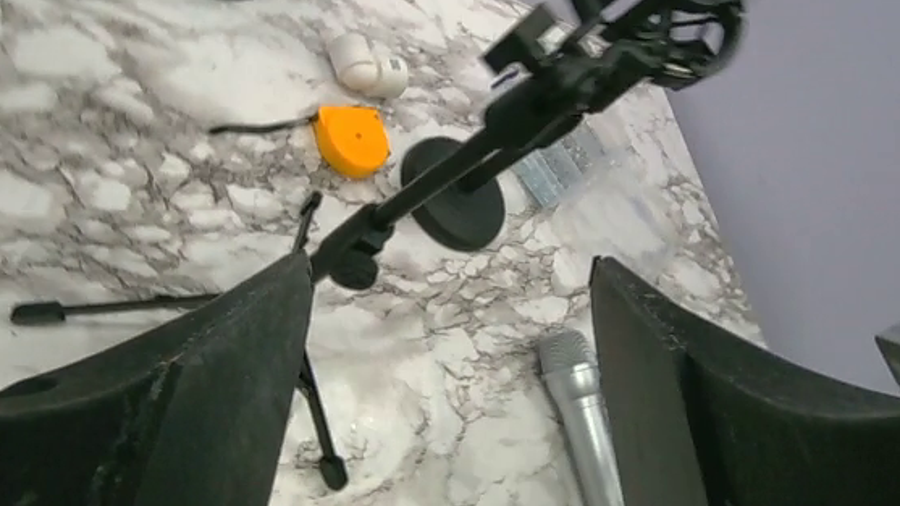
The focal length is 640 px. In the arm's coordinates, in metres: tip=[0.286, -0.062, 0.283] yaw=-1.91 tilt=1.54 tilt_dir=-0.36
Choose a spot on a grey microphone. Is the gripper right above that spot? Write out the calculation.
Grey microphone: at (564, 354)
Spot straight below the gripper: (129, 483)
Error right in the picture ≈ 0.290 m
Error up in the picture ≈ 0.138 m
Picture right, in the arm's axes = (cos(yaw), sin(yaw)) = (cos(-1.91), sin(-1.91)) = (-0.333, -0.943)
Picture up, in the arm's axes = (-sin(yaw), cos(yaw)) = (0.943, -0.333)
Move = error right · picture right + error up · picture up = 0.290 · (-0.333, -0.943) + 0.138 · (0.943, -0.333) = (0.034, -0.319) m
Target = tip + move = (0.286, -0.062) + (0.034, -0.319) = (0.320, -0.381) m
Length of the move = √(0.034² + (-0.319)²) = 0.321 m
Lined up (within 0.02 m)? 0.321 ≥ 0.02, so no
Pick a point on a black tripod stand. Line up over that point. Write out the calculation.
Black tripod stand: at (661, 37)
Spot straight below the gripper: (129, 483)
Error right in the picture ≈ 0.079 m
Error up in the picture ≈ 0.123 m
Picture right, in the arm's axes = (cos(yaw), sin(yaw)) = (cos(-1.91), sin(-1.91)) = (-0.333, -0.943)
Picture up, in the arm's axes = (-sin(yaw), cos(yaw)) = (0.943, -0.333)
Move = error right · picture right + error up · picture up = 0.079 · (-0.333, -0.943) + 0.123 · (0.943, -0.333) = (0.090, -0.115) m
Target = tip + move = (0.286, -0.062) + (0.090, -0.115) = (0.376, -0.177) m
Length of the move = √(0.090² + (-0.115)²) = 0.146 m
Already lined up (within 0.02 m)? 0.146 ≥ 0.02, so no
